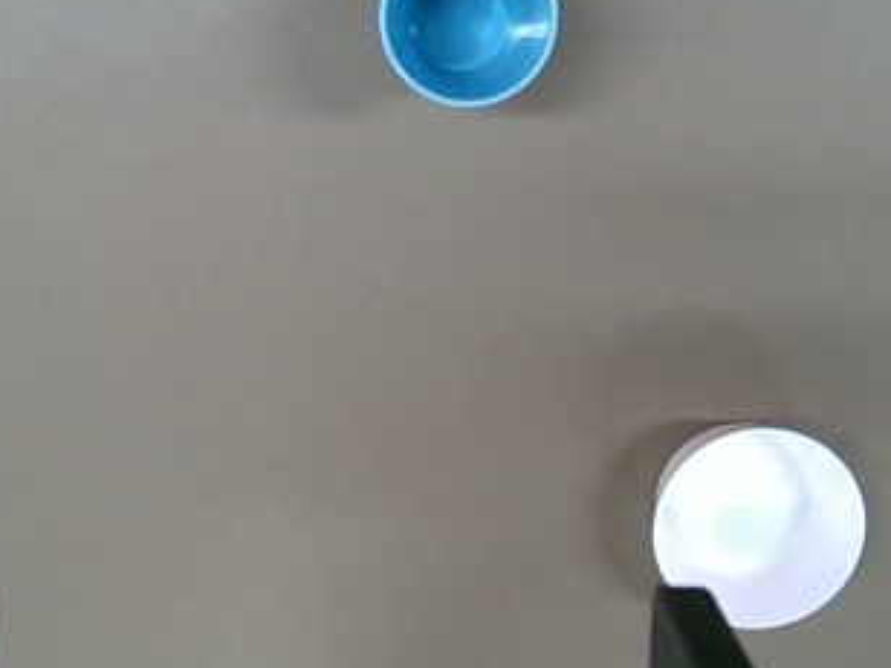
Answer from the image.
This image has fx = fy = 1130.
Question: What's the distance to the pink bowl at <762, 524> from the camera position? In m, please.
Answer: 0.670 m

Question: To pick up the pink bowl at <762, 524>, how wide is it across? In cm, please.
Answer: 12.4 cm

